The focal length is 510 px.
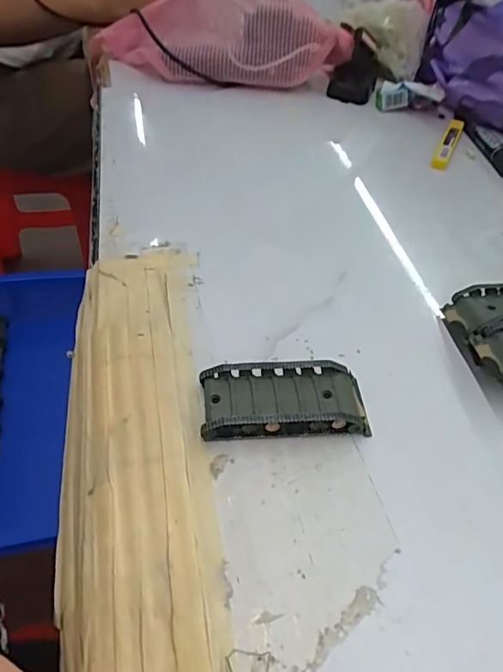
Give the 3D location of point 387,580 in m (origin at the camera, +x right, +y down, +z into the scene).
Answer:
(0.066, 0.119, 0.249)

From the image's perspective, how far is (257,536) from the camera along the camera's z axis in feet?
0.843

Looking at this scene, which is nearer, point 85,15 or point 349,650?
point 349,650

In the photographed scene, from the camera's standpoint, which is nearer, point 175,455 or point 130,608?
point 130,608

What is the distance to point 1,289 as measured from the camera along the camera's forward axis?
0.694 m

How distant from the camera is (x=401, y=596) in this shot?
0.245 meters

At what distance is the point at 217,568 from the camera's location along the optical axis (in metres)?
0.243

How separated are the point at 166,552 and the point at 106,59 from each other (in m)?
0.610

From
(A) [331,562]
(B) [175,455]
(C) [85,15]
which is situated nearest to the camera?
(A) [331,562]

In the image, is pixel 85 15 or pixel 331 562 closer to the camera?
pixel 331 562

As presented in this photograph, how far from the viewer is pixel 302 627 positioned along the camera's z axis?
232 mm

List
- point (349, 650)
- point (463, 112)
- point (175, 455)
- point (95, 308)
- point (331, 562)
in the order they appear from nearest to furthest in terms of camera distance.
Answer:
1. point (349, 650)
2. point (331, 562)
3. point (175, 455)
4. point (95, 308)
5. point (463, 112)

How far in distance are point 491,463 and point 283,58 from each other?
19.82 inches

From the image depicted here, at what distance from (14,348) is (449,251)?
66.5 cm

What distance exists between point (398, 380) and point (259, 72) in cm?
43.6

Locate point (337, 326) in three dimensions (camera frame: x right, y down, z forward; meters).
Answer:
(0.061, -0.006, 0.361)

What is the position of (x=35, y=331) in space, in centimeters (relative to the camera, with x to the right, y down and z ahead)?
(-32.8, -0.7, 77.8)

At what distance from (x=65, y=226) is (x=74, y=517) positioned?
1.363 m

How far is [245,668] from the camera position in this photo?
219 millimetres

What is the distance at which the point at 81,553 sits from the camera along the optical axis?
0.244 m

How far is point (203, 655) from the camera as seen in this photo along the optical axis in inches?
8.67

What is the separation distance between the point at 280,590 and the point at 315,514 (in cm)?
4.3

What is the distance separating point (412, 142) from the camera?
0.647 meters
